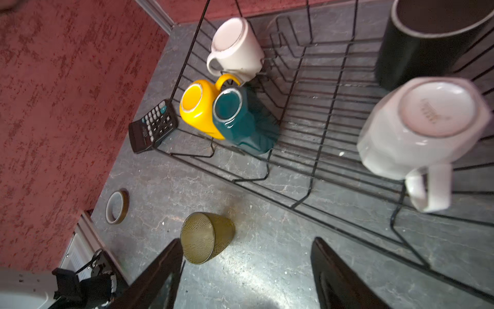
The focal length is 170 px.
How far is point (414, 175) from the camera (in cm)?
19.3
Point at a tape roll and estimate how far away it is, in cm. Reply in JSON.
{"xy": [116, 207], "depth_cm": 53.1}
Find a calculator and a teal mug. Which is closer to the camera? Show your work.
Calculator: at (153, 125), depth ≈ 51.4 cm
Teal mug: at (243, 120), depth ≈ 23.2 cm
Depths: 23.2 < 51.4
Closer to the camera: teal mug
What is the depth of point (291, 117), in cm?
34.0
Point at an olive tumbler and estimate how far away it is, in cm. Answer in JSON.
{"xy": [206, 237], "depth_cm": 27.3}
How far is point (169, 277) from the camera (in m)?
0.084
